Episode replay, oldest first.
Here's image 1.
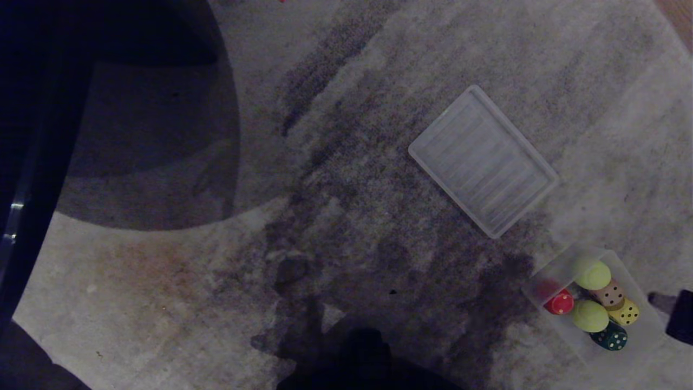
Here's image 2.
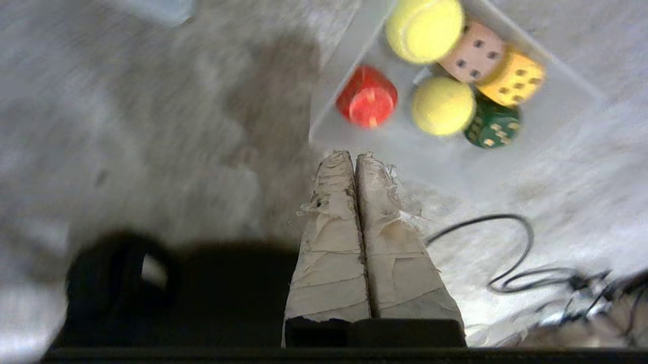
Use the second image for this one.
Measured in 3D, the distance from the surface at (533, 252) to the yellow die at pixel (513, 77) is 0.523 metres.
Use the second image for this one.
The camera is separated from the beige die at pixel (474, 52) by 0.297 metres.
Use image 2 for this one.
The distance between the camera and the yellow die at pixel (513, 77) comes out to 0.324 metres.
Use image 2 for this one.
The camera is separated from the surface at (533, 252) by 0.696 metres.
